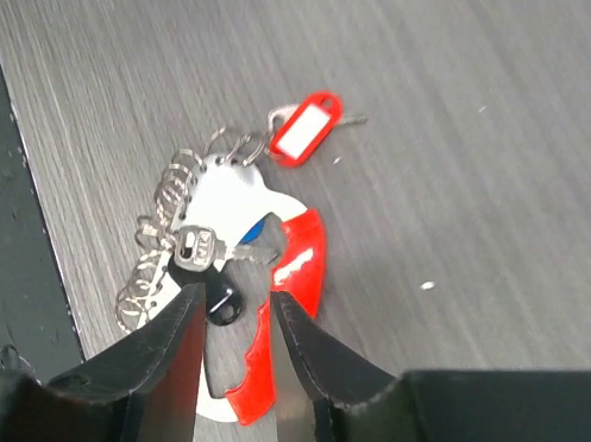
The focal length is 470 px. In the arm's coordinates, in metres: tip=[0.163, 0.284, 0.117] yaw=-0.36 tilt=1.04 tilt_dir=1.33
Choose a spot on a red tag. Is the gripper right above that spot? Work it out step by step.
Red tag: at (302, 128)
Going straight down, the gripper lands at: (272, 307)
Gap right in the image: about 0.017 m
Gap up in the image: about 0.094 m
Image right, in the arm's axes = (cos(yaw), sin(yaw)) = (cos(-0.36), sin(-0.36)) = (0.936, -0.352)
Image up, in the arm's axes = (-sin(yaw), cos(yaw)) = (0.352, 0.936)
Move = gap right * image right + gap up * image up = 0.017 * (0.936, -0.352) + 0.094 * (0.352, 0.936) = (0.049, 0.082) m
Goal = tip + move = (0.163, 0.284) + (0.049, 0.082) = (0.212, 0.366) m
Length of the move = sqrt(0.049^2 + 0.082^2) = 0.096 m
Lined up (within 0.02 m)? 0.096 >= 0.02, so no
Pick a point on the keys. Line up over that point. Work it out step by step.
Keys: at (194, 245)
Going straight down, the gripper lands at: (272, 307)
Gap right in the image: about -0.043 m
Gap up in the image: about 0.033 m
Image right, in the arm's axes = (cos(yaw), sin(yaw)) = (cos(-0.36), sin(-0.36)) = (0.936, -0.352)
Image up, in the arm's axes = (-sin(yaw), cos(yaw)) = (0.352, 0.936)
Move = gap right * image right + gap up * image up = -0.043 * (0.936, -0.352) + 0.033 * (0.352, 0.936) = (-0.029, 0.046) m
Goal = tip + move = (0.163, 0.284) + (-0.029, 0.046) = (0.134, 0.330) m
Length of the move = sqrt((-0.029)^2 + 0.046^2) = 0.054 m
Already lined up (within 0.02 m)? 0.054 >= 0.02, so no
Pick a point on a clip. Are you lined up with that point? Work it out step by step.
Clip: at (296, 271)
Going straight down, the gripper lands at: (272, 307)
Gap right in the image: about 0.014 m
Gap up in the image: about 0.018 m
Image right, in the arm's axes = (cos(yaw), sin(yaw)) = (cos(-0.36), sin(-0.36)) = (0.936, -0.352)
Image up, in the arm's axes = (-sin(yaw), cos(yaw)) = (0.352, 0.936)
Move = gap right * image right + gap up * image up = 0.014 * (0.936, -0.352) + 0.018 * (0.352, 0.936) = (0.019, 0.012) m
Goal = tip + move = (0.163, 0.284) + (0.019, 0.012) = (0.182, 0.296) m
Length of the move = sqrt(0.019^2 + 0.012^2) = 0.022 m
Lined up (within 0.02 m)? 0.022 >= 0.02, so no
